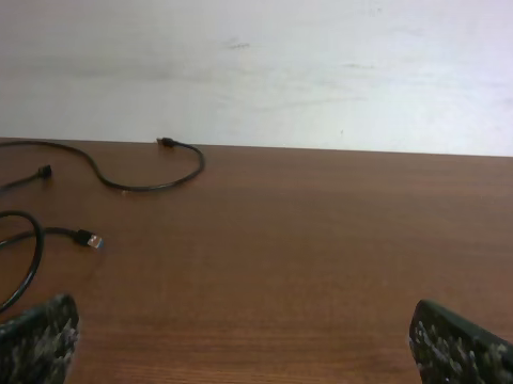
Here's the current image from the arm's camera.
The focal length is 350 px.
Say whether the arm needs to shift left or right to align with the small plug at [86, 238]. Left.
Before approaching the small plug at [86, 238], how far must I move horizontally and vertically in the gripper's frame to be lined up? Left 18.2 cm; down 14.0 cm.
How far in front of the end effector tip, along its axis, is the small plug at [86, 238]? 24.7 cm.
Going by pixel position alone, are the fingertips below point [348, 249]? Yes.
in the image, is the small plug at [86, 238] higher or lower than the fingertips Higher.
